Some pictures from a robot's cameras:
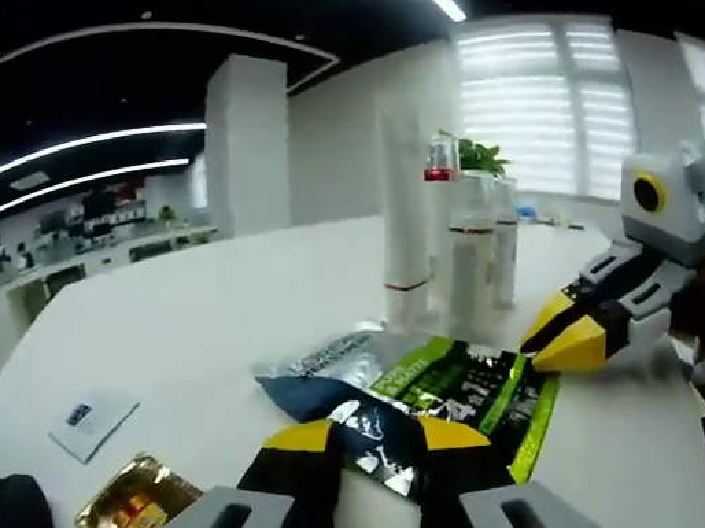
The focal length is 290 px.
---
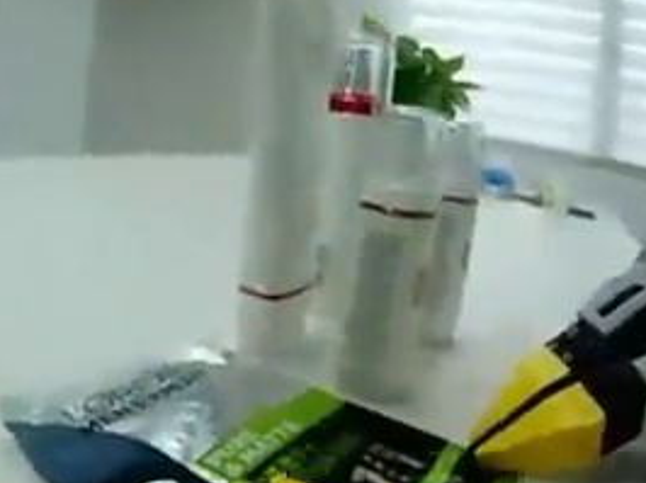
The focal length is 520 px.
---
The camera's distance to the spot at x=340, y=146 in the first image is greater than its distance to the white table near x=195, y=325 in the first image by 2.9 m.
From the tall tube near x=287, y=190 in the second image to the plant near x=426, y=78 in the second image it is 0.9 m.
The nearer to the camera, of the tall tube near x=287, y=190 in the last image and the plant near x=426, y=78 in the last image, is the tall tube.
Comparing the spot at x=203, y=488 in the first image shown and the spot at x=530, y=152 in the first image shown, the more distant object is the spot at x=530, y=152 in the first image shown.
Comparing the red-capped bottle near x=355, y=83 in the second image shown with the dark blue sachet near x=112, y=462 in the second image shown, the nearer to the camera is the dark blue sachet.
